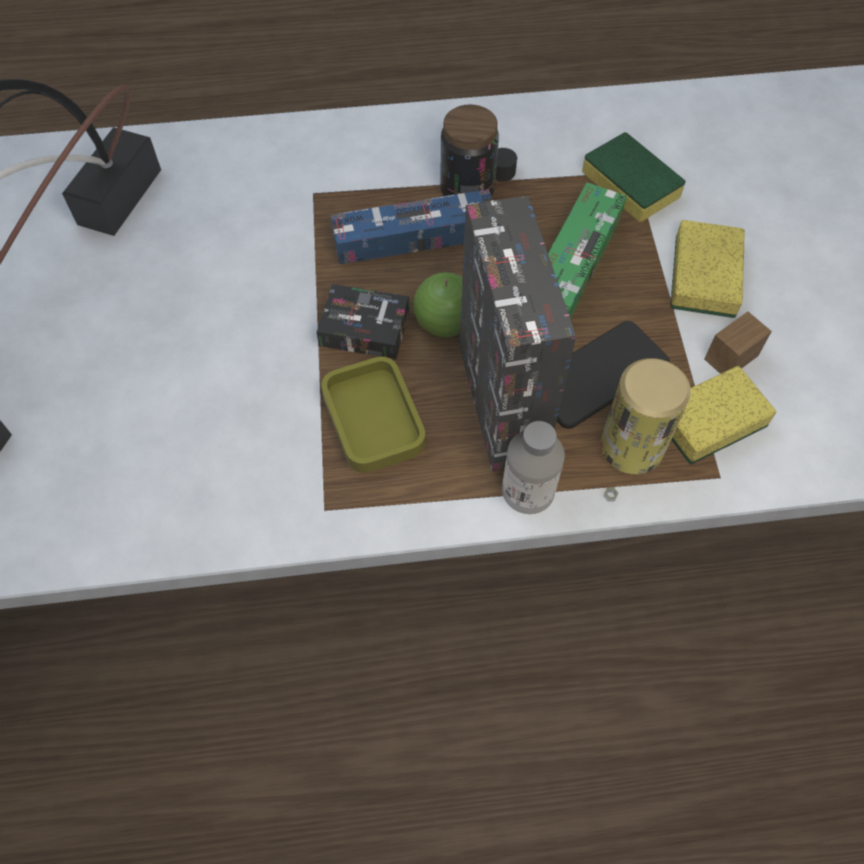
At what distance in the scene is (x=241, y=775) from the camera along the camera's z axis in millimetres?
1540

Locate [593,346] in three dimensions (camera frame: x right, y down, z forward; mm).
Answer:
(179, -94, 1014)

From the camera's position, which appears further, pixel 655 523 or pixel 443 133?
pixel 443 133

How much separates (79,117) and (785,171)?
849mm

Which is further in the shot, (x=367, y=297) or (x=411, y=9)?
(x=411, y=9)

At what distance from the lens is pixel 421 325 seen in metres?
1.012

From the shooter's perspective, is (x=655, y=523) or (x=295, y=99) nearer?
(x=655, y=523)

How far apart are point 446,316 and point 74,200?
1.529 ft

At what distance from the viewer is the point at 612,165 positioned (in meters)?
1.126

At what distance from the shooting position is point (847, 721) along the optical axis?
1.586m

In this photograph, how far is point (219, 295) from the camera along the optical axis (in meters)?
1.061

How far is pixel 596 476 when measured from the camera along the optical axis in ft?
3.094

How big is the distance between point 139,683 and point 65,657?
0.149 metres

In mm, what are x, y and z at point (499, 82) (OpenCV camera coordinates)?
(179, -920, 2406)

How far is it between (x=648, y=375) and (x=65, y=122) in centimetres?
199.9

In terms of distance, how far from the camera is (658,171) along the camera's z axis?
3.676 feet

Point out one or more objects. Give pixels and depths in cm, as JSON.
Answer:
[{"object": "tray", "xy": [373, 414], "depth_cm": 97.6}, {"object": "can", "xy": [644, 416], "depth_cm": 84.3}]

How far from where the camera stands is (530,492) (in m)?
0.878
